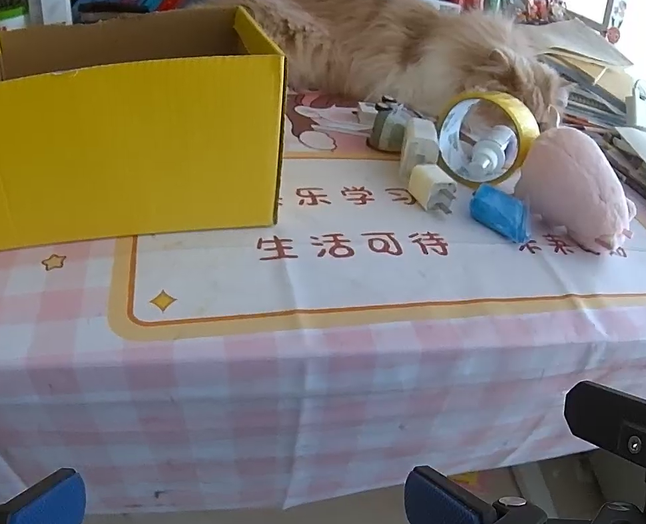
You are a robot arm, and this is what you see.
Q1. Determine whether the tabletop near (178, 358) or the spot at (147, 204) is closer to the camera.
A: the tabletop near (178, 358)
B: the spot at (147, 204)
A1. A

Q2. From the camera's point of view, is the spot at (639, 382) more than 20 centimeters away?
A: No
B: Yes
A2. B

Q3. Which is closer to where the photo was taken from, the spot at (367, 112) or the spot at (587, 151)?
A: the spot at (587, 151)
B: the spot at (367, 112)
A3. A

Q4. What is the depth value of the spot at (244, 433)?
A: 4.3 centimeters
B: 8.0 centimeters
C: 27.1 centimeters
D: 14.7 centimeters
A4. C

